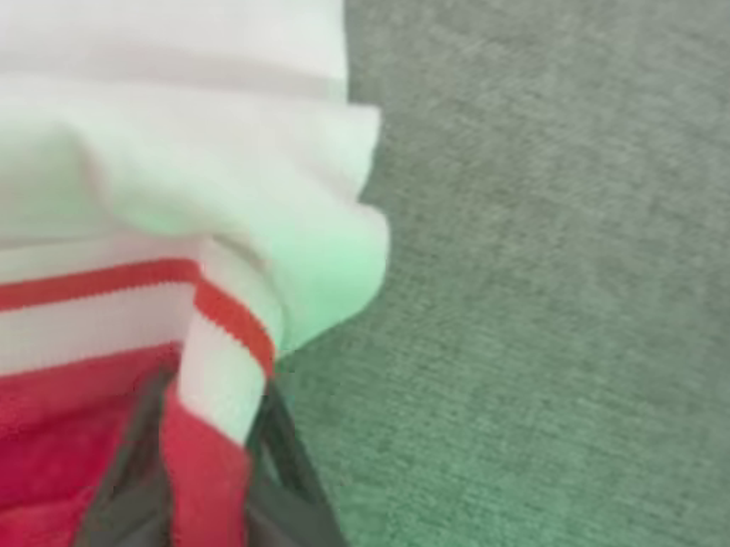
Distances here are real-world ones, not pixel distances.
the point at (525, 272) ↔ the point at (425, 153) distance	3 centimeters.
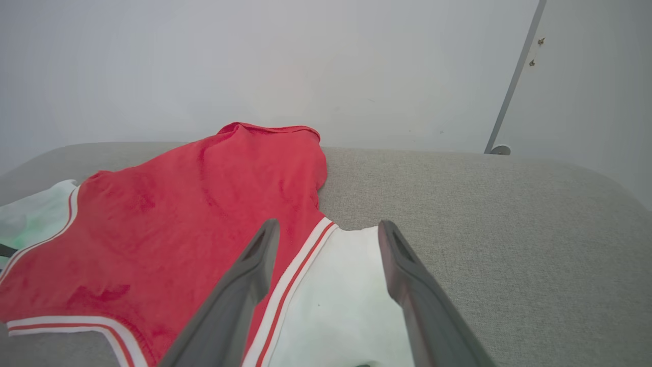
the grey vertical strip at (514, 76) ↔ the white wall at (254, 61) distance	49 centimeters.
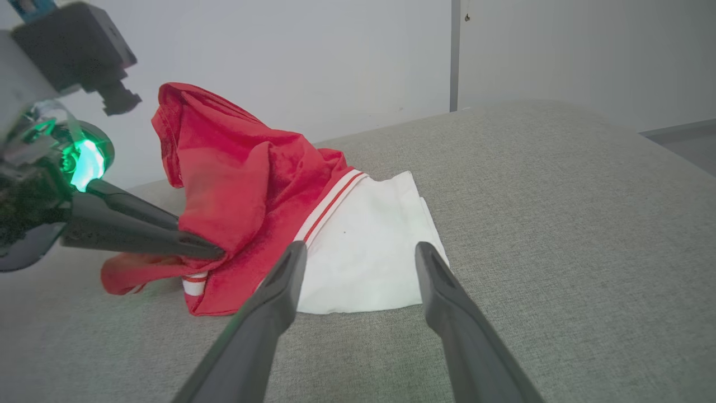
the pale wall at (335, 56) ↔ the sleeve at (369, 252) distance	40 centimeters.
